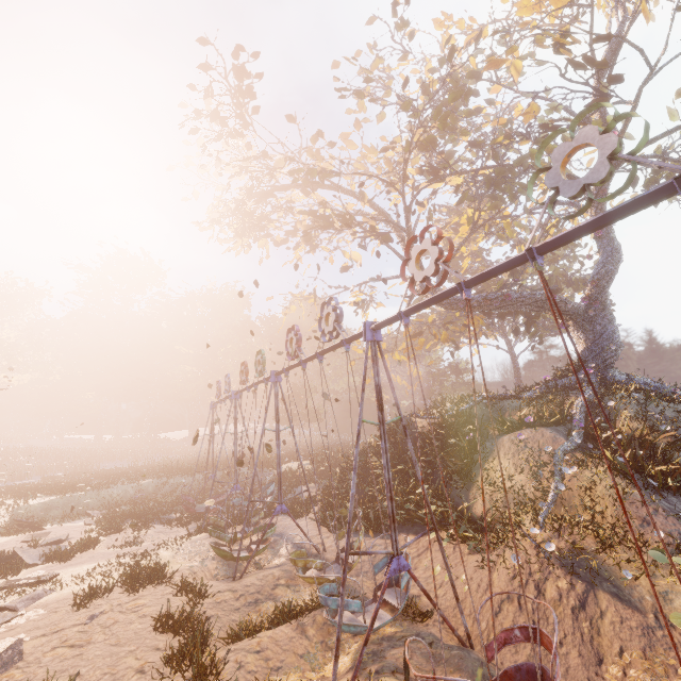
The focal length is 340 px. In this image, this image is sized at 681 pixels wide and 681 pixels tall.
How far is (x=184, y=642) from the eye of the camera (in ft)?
22.6

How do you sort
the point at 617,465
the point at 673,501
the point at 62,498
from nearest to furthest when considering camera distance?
the point at 673,501 < the point at 617,465 < the point at 62,498

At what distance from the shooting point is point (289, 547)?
12.9m

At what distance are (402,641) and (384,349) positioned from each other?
23558 mm

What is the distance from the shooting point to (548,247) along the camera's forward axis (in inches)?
160

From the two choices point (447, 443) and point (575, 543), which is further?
point (447, 443)

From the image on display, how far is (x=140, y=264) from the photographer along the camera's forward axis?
69.9m

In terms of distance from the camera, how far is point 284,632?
7.33m

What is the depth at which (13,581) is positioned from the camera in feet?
36.9

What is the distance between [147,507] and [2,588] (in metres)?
11.0

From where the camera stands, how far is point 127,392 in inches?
2354

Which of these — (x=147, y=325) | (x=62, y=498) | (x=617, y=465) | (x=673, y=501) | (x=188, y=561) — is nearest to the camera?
(x=673, y=501)

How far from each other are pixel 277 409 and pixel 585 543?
9.23 metres

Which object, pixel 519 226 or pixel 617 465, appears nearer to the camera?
pixel 617 465

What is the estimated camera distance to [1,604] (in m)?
9.69

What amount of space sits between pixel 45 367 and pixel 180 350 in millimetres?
20753

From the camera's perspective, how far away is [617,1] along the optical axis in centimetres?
1959

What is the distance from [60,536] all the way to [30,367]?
55.3 meters

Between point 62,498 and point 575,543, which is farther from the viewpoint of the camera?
point 62,498

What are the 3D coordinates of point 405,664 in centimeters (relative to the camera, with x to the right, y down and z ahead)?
(88, 434, 456)

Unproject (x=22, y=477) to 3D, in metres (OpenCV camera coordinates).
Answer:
(-34.05, 14.66, 36.50)

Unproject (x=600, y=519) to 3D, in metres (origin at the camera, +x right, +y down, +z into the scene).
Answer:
(6.87, 4.73, 8.99)

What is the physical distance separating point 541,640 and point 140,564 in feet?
41.1
